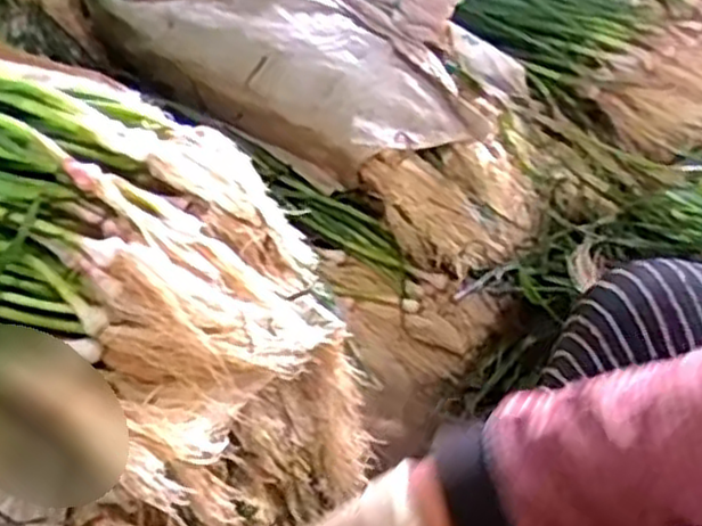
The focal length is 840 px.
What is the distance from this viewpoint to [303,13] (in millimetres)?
977

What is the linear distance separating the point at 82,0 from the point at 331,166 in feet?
1.477

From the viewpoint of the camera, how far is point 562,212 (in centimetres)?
96.2

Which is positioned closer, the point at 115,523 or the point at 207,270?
the point at 115,523

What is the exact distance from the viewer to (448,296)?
34.40 inches

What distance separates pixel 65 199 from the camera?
562mm

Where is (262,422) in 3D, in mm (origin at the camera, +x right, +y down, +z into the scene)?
(-64, 117, 611)

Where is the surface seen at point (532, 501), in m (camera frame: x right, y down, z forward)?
(0.081, 0.106, 0.376)

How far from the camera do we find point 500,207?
868 millimetres

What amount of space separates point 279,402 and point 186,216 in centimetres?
16.1

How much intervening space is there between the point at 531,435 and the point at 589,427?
2.7 centimetres

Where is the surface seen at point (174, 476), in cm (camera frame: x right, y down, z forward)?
(-11.2, 13.6, 52.9)

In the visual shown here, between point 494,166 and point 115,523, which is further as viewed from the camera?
point 494,166

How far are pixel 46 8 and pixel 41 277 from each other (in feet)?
2.238

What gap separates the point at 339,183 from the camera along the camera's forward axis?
0.913m

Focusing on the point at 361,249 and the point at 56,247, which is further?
the point at 361,249

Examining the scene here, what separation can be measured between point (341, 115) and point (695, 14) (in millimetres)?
471

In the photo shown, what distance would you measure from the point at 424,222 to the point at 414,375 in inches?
6.05

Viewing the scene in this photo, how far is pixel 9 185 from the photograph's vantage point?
555 mm

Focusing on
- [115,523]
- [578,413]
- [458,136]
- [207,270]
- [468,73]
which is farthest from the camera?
[468,73]

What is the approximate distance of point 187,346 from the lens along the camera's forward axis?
54.8 centimetres

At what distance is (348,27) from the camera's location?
0.950 metres

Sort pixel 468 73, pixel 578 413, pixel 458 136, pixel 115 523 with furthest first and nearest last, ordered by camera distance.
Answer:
pixel 468 73
pixel 458 136
pixel 115 523
pixel 578 413
